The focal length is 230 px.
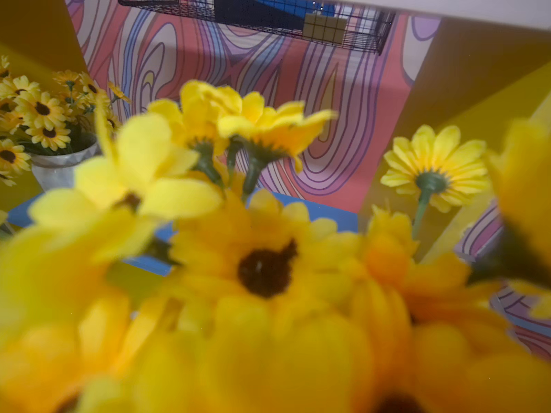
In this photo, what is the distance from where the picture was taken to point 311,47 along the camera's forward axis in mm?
462

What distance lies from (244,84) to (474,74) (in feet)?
1.510

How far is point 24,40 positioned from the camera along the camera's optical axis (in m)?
0.299

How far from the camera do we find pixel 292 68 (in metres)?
0.490

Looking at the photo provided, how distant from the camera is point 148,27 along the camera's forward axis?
515mm

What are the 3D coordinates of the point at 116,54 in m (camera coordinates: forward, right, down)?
(0.563, -0.391, -0.350)

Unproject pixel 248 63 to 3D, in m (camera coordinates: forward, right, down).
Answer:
(0.504, -0.060, -0.291)

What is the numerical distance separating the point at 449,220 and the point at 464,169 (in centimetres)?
3.6

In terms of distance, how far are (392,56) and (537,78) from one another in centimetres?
40.2

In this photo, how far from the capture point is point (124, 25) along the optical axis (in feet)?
1.732

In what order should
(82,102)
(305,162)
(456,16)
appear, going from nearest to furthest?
(456,16) → (82,102) → (305,162)

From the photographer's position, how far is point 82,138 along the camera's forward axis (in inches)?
12.98

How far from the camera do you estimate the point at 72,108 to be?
313mm

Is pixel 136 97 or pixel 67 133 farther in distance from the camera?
pixel 136 97

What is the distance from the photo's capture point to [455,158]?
0.134m

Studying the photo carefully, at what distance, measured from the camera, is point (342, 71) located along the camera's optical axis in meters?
0.471

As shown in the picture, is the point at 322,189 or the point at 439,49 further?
the point at 322,189

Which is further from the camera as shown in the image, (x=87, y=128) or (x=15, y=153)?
(x=87, y=128)

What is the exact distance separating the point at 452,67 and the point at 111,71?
2.380 feet

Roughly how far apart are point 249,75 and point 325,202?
0.350m

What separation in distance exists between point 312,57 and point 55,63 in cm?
43.2

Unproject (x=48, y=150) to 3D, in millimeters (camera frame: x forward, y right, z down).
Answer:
(292, -291, -67)

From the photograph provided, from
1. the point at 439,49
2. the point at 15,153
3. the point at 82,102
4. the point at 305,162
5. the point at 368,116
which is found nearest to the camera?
the point at 439,49
